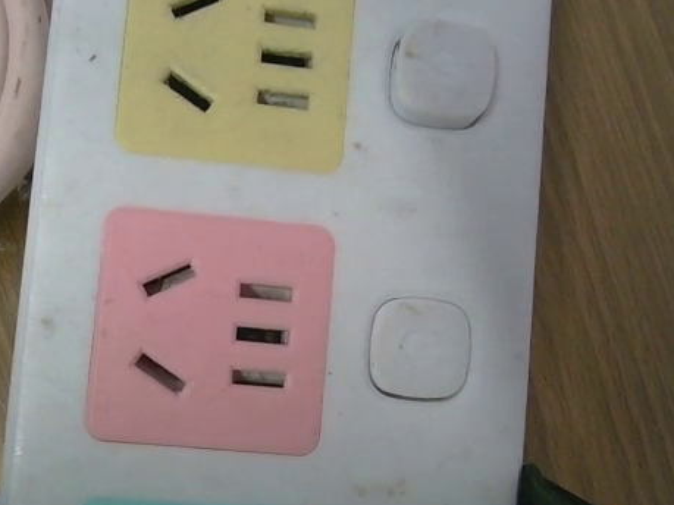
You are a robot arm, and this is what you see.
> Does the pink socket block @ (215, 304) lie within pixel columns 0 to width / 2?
yes
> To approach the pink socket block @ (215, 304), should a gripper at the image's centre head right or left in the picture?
left
